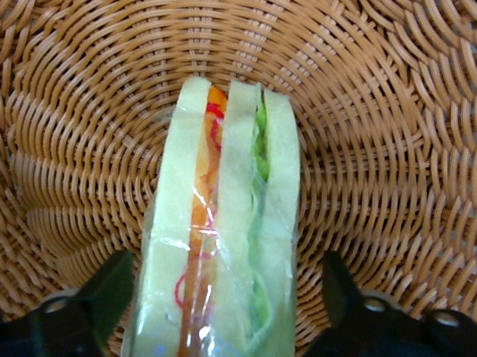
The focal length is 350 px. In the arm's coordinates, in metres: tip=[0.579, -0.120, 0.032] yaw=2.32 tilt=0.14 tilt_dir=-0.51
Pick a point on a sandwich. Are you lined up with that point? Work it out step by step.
Sandwich: at (221, 222)
Spot straight below the gripper: (237, 240)
Gap right in the image ≈ 0.007 m, ignoring height (the point only appears left of the landing spot because of the viewpoint)
Gap up in the image ≈ 0.038 m
Image right, in the arm's axes = (cos(yaw), sin(yaw)) = (cos(2.32), sin(2.32)) = (-0.681, 0.732)
Image up, in the arm's axes = (-sin(yaw), cos(yaw)) = (-0.732, -0.681)
Move = gap right × image right + gap up × image up = 0.007 × (-0.681, 0.732) + 0.038 × (-0.732, -0.681) = (-0.033, -0.021) m
Goal = tip + move = (0.579, -0.120) + (-0.033, -0.021) = (0.546, -0.141) m
Length of the move = √((-0.033)² + (-0.021)²) = 0.039 m
Lined up (within 0.02 m)? 0.039 ≥ 0.02, so no
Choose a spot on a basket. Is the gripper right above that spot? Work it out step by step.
Basket: at (397, 107)
Spot straight below the gripper: (237, 240)
Gap right in the image ≈ 0.075 m
Gap up in the image ≈ 0.069 m
Image right, in the arm's axes = (cos(yaw), sin(yaw)) = (cos(2.32), sin(2.32)) = (-0.681, 0.732)
Image up, in the arm's axes = (-sin(yaw), cos(yaw)) = (-0.732, -0.681)
Move = gap right × image right + gap up × image up = 0.075 × (-0.681, 0.732) + 0.069 × (-0.732, -0.681) = (-0.102, 0.008) m
Goal = tip + move = (0.579, -0.120) + (-0.102, 0.008) = (0.477, -0.112) m
Length of the move = √((-0.102)² + 0.008²) = 0.102 m
Lined up (within 0.02 m)? 0.102 ≥ 0.02, so no
